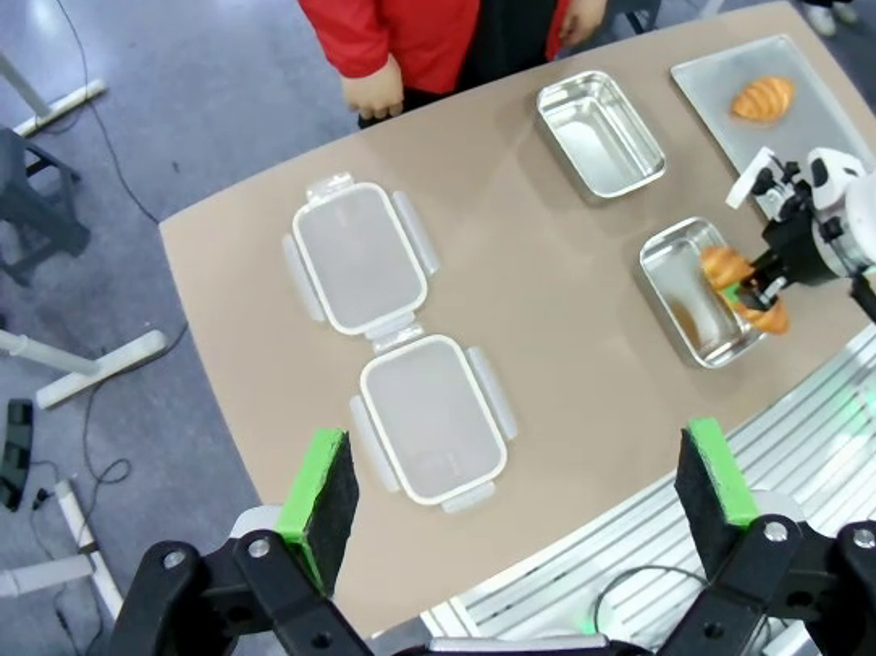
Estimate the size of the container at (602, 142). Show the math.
True span ≈ 18.4 cm
Edge pixels: (562, 81), (632, 190)
Apparent span = sqrt((632 - 562)^2 + (190 - 81)^2) = 130 px
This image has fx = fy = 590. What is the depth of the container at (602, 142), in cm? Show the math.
Depth = focal length * true span / apparent span = 590 * 18.4 / 130 = 83.5 cm
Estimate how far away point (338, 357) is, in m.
0.69
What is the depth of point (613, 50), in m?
0.89
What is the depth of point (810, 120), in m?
0.92
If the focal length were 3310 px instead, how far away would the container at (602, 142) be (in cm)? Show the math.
Depth = focal length * true span / apparent span = 3310 * 18.4 / 130 = 468.5 cm
